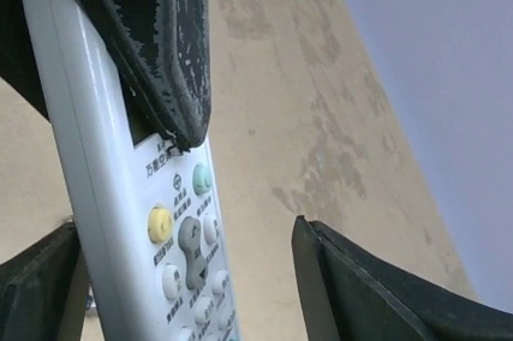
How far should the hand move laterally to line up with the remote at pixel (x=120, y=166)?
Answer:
left by 0.014 m
